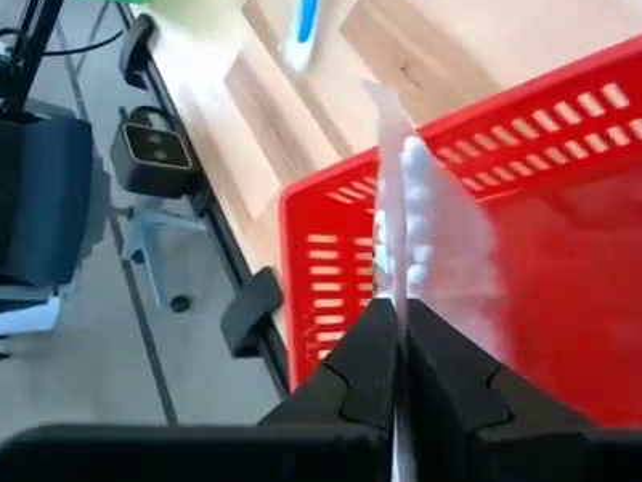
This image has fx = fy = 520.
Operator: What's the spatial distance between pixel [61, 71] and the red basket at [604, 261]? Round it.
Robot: 147in
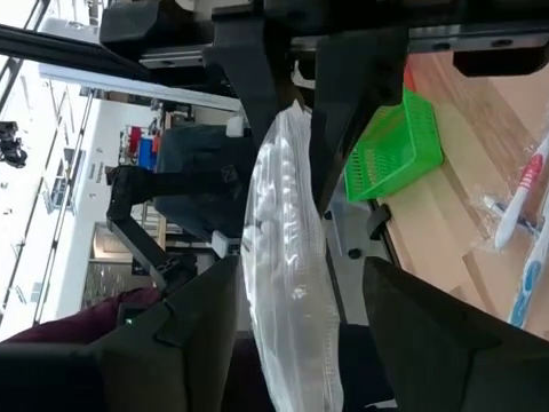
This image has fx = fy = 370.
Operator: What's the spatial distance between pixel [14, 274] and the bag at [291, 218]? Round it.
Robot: 208in
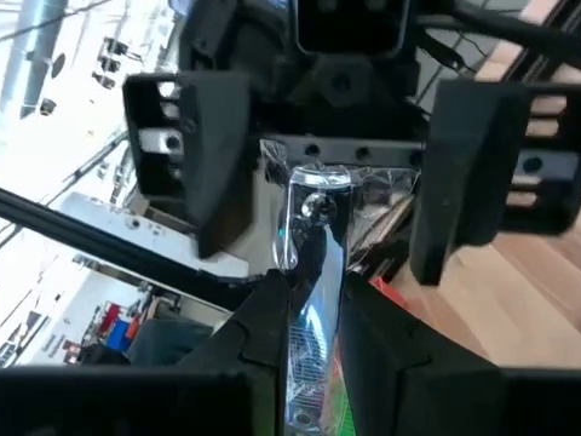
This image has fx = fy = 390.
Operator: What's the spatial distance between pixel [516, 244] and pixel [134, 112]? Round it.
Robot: 18in
